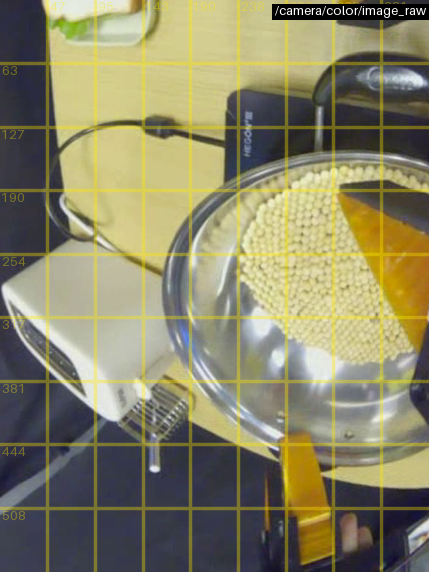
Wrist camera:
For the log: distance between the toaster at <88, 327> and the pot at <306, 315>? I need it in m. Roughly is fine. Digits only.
0.25

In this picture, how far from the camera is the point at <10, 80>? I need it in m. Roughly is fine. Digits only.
0.44

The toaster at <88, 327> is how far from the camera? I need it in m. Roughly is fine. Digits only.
0.41

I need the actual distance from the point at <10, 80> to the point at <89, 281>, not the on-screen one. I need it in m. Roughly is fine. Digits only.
0.32

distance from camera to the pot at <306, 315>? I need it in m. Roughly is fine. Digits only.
0.29

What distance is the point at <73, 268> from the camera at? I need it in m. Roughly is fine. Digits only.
0.48

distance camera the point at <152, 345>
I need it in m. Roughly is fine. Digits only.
0.43

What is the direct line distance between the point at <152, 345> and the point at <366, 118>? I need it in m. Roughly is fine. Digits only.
0.33

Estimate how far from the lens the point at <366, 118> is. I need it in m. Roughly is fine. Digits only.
0.20

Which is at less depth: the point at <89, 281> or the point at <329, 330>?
point at <329, 330>

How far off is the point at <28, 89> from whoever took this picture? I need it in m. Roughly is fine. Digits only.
0.47

